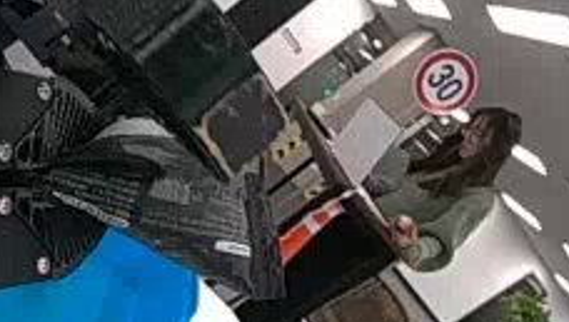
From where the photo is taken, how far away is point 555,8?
3684mm

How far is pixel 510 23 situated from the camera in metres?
4.36

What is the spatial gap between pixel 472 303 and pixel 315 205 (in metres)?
5.94

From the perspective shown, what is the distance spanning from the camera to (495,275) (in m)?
6.95

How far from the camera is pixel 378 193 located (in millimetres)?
2173

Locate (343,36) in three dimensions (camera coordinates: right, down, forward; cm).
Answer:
(73.6, -157.7, 690.2)

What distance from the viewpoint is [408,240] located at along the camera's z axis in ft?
5.83

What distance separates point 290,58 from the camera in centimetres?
696.0

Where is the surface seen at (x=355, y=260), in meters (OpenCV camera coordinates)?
(0.260, 0.368, 1.992)

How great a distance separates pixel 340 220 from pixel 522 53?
313.5 cm

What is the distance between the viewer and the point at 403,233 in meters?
1.79

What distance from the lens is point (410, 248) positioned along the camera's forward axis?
5.934ft

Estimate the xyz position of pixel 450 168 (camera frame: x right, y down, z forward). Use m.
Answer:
(0.628, 0.029, 2.062)

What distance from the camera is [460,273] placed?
699.8cm
